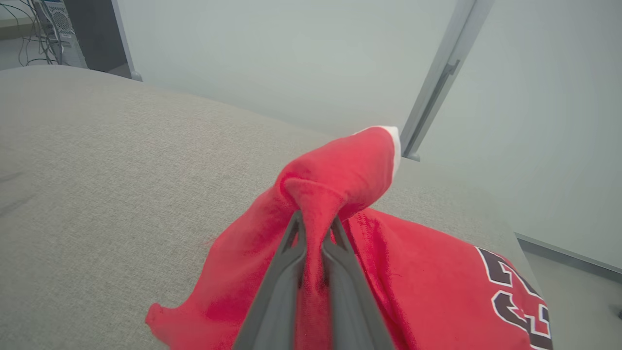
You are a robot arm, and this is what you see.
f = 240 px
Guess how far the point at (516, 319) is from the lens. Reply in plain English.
Approximately 19.7 centimetres.
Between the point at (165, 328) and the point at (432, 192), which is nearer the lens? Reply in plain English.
Going with the point at (165, 328).
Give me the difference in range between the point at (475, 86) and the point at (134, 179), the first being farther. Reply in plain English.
Approximately 30.5 centimetres.
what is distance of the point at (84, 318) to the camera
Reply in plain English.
It's 18.2 centimetres away.
